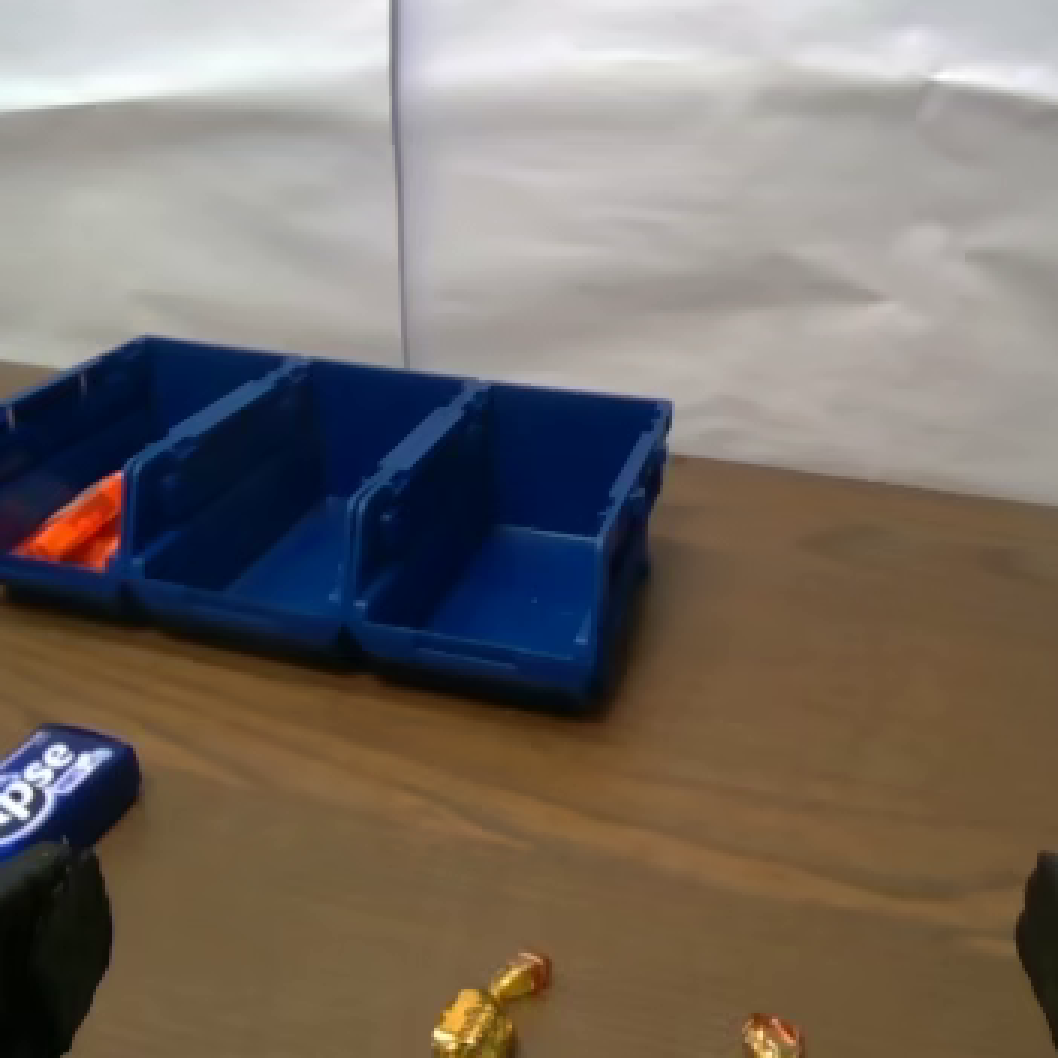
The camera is 250 millimetres above the tabletop.
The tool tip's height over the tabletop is 175 millimetres.
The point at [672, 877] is 0 millimetres above the tabletop.
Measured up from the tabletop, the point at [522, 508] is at 18 millimetres.
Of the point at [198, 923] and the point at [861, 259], the point at [861, 259] is higher.
